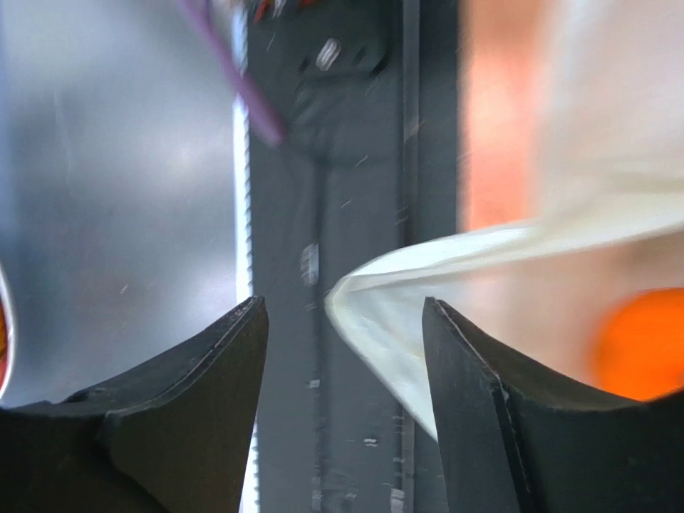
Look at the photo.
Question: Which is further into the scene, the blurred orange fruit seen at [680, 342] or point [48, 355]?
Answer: My answer is point [48, 355].

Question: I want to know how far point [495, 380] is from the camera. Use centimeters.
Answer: I'd estimate 8.1 centimeters.

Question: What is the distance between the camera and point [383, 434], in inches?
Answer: Approximately 12.3 inches.

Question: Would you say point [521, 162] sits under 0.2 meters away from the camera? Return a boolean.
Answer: false

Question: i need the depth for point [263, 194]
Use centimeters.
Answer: The depth is 33.4 centimeters.

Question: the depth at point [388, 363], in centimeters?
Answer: Roughly 30.6 centimeters from the viewpoint.

